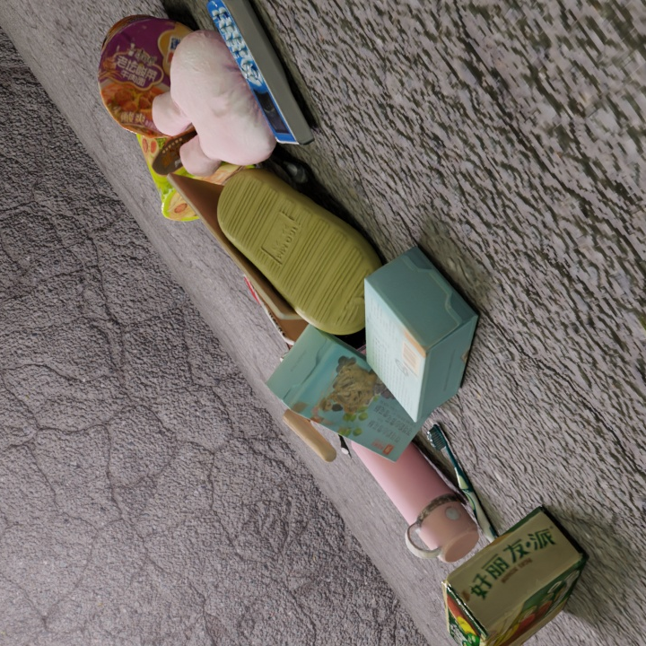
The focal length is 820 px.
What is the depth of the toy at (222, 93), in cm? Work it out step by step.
Opposite edges: (185, 35), (256, 164)
Actual size ≈ 13.0 cm
Size in pixels = √((256 − 185)² + (164 − 35)²) = 147 px
Distance from the camera = focal length × actual size / size in pixels = 820 × 13.0 / 147 = 72.5 cm
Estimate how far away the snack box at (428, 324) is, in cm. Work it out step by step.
Opposite edges: (365, 277), (457, 391)
Actual size ≈ 11.8 cm
Size in pixels = √((457 − 365)² + (391 − 277)²) = 146 px
Distance from the camera = focal length × actual size / size in pixels = 820 × 11.8 / 146 = 66.3 cm
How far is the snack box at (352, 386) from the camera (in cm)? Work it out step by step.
Opposite edges: (285, 354), (412, 441)
Actual size ≈ 14.9 cm
Size in pixels = √((412 − 285)² + (441 − 354)²) = 154 px
Distance from the camera = focal length × actual size / size in pixels = 820 × 14.9 / 154 = 79.3 cm
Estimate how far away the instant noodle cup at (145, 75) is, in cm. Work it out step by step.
Opposite edges: (154, 16), (125, 129)
Actual size ≈ 11.4 cm
Size in pixels = √((154 − 125)² + (129 − 16)²) = 117 px
Distance from the camera = focal length × actual size / size in pixels = 820 × 11.4 / 117 = 79.9 cm
